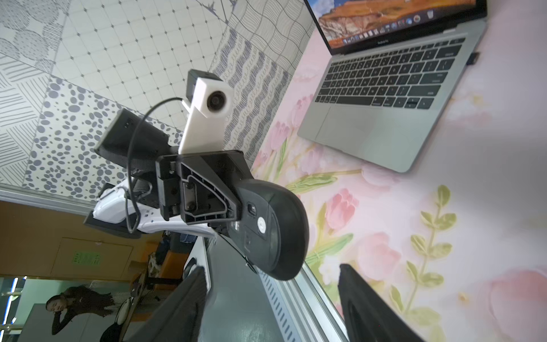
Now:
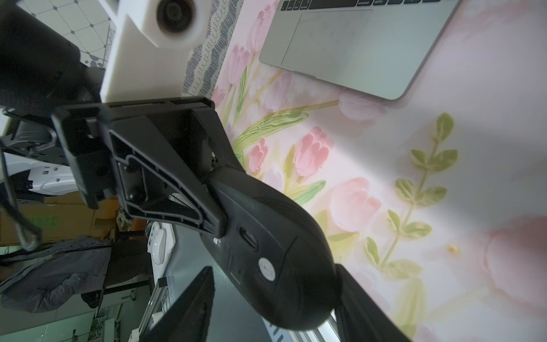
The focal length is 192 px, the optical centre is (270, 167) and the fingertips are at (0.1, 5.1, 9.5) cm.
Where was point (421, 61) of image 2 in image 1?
[420, 146]
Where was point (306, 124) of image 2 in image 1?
[336, 186]
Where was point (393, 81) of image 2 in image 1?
[400, 158]
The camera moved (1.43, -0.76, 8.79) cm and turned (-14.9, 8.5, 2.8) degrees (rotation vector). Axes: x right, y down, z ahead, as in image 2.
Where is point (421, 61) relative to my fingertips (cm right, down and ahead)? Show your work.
Match in image 1: (420, 146)
Lens distortion: small
Corrected for the turn = (420, 146) rotated by (14.9, -8.5, -2.8) degrees = (384, 91)
Shift in x = 384 - 421 = -37 px
Pixels from centre = 384 - 270 = 114 px
Depth = (focal length · move right - pixels from centre · move ahead) / shift = (192 · 1.43 - 114 · 8.79) / (-37) = (274.56 - 1002.06) / (-37) = -727.5 / (-37) = 19.7 cm
Right of the camera ≈ 15.6 cm
Down from the camera ≈ -10.2 cm
Offset = (right, down, depth) - fingertips = (15.6, -10.2, 19.7) - (0.1, 5.1, 9.5) = (15.5, -15.3, 10.2) cm
Would the fingertips close on that exact spot? no
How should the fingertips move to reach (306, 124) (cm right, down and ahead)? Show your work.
Match in image 1: (336, 186)
Lens distortion: small
Corrected for the turn = (336, 186) rotated by (14.9, -8.5, -2.8) degrees = (305, 133)
Shift in y = 133 - 124 = 9 px, too small to triangulate
Depth by eye ≈ 30.5 cm
Right of the camera ≈ 5.7 cm
Down from the camera ≈ -6.3 cm
Offset = (right, down, depth) - fingertips = (5.7, -6.3, 30.5) - (0.1, 5.1, 9.5) = (5.6, -11.4, 21.0) cm
Would the fingertips close on that exact spot? no
